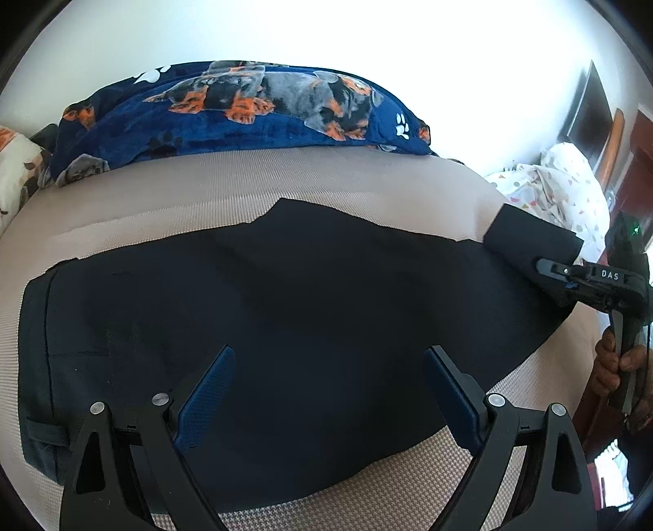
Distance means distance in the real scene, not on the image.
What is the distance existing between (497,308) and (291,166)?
1.191 feet

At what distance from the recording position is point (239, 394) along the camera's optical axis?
0.481 ft

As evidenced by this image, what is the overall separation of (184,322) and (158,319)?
0.070ft

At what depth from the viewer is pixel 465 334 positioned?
213 mm

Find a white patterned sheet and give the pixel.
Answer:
[563,188]

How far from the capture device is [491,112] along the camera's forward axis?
2.074ft

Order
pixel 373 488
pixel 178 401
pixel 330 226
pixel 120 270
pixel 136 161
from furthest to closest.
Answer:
1. pixel 136 161
2. pixel 330 226
3. pixel 120 270
4. pixel 373 488
5. pixel 178 401

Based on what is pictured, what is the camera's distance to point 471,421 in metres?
0.06

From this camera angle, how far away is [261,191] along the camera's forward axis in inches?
12.59

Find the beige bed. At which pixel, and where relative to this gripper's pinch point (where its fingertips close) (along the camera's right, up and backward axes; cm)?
(245, 188), offset (-10.9, 15.7, -18.9)

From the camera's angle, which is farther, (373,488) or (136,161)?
(136,161)

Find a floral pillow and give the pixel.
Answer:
(16, 172)

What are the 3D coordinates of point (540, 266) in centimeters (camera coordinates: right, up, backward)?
(27.2, 1.6, -23.7)

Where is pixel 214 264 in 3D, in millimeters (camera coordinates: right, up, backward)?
(-95, 12, -202)

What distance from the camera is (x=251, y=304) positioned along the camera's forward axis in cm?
19.0

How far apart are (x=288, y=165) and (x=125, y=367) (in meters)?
0.37

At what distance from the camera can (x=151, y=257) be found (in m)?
0.18

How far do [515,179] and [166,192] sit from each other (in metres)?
1.14

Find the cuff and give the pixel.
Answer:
(531, 239)

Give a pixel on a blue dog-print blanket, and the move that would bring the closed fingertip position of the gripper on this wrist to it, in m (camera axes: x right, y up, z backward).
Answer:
(229,110), offset (-0.169, 0.329, -0.223)

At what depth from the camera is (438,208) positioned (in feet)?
1.30

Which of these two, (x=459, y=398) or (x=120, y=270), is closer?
(x=459, y=398)
